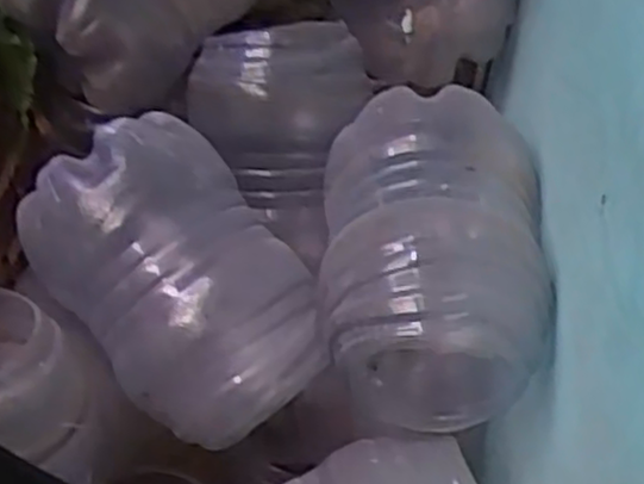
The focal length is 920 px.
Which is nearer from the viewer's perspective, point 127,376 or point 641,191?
point 641,191

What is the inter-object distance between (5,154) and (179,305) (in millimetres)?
411

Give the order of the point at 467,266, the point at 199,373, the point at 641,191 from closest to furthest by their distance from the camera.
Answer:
the point at 641,191
the point at 467,266
the point at 199,373

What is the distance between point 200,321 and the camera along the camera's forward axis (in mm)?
994

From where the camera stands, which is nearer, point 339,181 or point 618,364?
point 618,364

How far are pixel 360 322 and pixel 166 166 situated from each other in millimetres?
298

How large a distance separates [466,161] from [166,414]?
1.399 ft

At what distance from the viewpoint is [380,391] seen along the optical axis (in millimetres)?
1121

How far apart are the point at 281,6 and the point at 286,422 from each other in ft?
2.354

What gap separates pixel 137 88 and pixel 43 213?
33.4cm

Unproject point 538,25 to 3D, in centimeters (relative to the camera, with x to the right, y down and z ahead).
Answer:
(27.6, -27.6, 116.4)

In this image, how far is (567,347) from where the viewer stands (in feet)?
2.967

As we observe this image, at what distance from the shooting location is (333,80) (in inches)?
45.35

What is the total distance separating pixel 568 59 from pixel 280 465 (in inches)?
25.98

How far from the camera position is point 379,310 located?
88.7cm

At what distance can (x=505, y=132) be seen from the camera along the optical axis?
41.92 inches

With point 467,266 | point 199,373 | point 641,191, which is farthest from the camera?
point 199,373

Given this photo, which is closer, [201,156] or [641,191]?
[641,191]

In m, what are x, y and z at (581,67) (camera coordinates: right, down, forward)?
(0.301, -0.202, 1.058)

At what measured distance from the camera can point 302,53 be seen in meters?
1.176

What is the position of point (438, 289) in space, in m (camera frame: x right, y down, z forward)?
(0.114, 0.046, 0.894)

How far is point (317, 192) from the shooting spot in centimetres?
117.8

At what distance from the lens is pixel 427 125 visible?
39.47 inches
